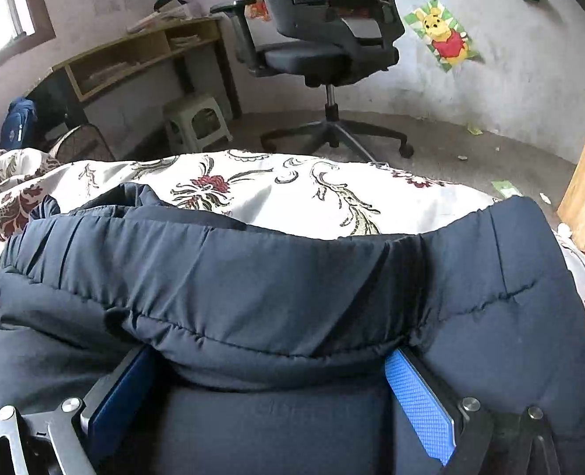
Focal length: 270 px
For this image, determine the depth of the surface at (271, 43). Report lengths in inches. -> 50.6 in
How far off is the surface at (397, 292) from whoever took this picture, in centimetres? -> 10.1 cm
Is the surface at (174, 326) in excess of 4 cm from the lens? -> yes
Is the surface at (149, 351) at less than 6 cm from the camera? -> no
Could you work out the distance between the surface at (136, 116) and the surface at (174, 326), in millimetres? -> 1539 mm
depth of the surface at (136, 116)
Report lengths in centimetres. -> 120.1 cm
